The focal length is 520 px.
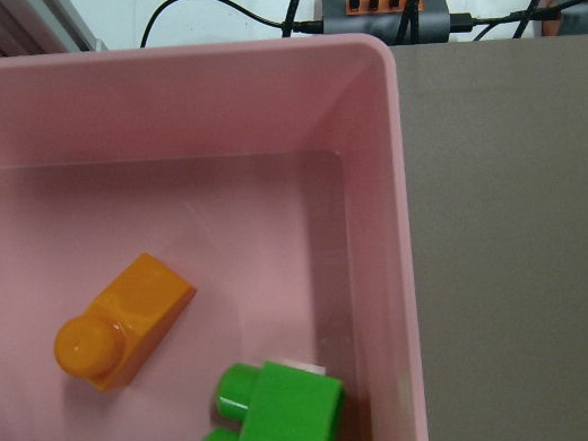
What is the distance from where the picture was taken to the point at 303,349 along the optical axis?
276mm

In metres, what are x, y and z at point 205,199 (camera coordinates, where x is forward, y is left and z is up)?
(0.294, 0.050, 0.012)

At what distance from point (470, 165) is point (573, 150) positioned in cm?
5.8

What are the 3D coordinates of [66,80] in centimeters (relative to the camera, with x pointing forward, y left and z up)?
(21.4, 9.4, 5.8)

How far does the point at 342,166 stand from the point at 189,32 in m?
0.22

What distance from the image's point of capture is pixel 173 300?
25.7 cm

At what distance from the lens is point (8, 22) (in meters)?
0.22

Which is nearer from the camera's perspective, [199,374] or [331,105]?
[331,105]

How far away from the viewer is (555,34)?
41.0cm

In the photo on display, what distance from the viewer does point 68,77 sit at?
212 mm

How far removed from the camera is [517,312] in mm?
281

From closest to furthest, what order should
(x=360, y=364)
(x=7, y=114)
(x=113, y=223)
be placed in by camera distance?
(x=7, y=114), (x=360, y=364), (x=113, y=223)

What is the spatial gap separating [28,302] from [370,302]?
18.6 cm

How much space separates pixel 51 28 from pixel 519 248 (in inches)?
10.16

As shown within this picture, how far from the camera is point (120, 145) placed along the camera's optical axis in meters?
0.28

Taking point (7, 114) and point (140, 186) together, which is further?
point (140, 186)

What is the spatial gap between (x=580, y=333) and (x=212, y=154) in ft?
0.72

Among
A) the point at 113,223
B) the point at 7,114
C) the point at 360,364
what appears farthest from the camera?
the point at 113,223

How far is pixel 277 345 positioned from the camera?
0.908 feet

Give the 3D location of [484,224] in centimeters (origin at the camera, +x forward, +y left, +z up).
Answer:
(29.1, -10.4, -0.2)

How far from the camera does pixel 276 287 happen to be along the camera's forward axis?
0.28 meters

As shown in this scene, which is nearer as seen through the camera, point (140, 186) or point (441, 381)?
point (441, 381)

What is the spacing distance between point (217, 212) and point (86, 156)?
8.1cm
